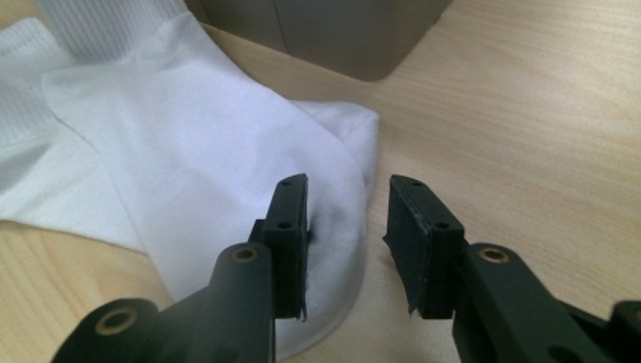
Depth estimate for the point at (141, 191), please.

~0.113 meters.

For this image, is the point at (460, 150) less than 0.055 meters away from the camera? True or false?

False.

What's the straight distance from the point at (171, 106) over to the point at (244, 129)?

~0.041 meters.

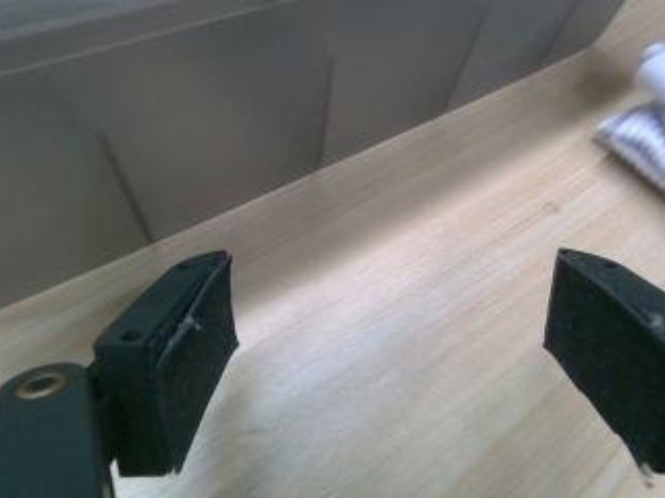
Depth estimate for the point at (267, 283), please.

~0.136 meters.

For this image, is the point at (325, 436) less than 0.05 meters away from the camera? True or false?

False.

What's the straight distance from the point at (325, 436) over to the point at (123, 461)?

~0.057 meters.

